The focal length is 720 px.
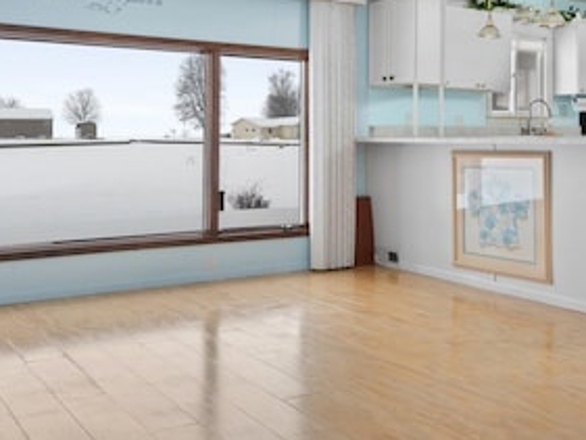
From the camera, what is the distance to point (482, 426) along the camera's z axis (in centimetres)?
327

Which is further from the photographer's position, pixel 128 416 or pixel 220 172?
pixel 220 172

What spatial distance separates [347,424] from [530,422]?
0.81 m

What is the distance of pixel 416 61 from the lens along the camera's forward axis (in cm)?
668

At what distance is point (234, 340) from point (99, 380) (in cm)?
97

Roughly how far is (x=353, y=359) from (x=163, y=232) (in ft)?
8.84

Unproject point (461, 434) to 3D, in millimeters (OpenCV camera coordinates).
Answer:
(709, 886, 3178)

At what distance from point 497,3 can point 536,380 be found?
4492 millimetres

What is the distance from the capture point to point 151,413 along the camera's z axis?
3.41 metres

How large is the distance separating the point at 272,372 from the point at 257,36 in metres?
3.46

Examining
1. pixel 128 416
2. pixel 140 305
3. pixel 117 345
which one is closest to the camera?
pixel 128 416

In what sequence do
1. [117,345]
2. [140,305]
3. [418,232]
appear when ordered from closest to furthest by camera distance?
[117,345] → [140,305] → [418,232]

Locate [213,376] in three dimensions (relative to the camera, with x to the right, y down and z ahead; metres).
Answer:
(-0.41, 0.80, 3.92)

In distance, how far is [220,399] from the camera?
359 cm

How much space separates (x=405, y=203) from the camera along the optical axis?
22.6ft

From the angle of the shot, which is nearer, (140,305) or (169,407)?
(169,407)

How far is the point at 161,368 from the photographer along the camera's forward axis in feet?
13.3

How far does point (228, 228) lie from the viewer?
6573 mm

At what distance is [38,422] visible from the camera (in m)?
3.30

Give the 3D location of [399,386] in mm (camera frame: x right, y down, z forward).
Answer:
(532, 818, 3759)

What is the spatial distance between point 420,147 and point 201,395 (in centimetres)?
378

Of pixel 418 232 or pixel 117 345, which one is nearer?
pixel 117 345

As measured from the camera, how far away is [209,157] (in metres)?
6.33
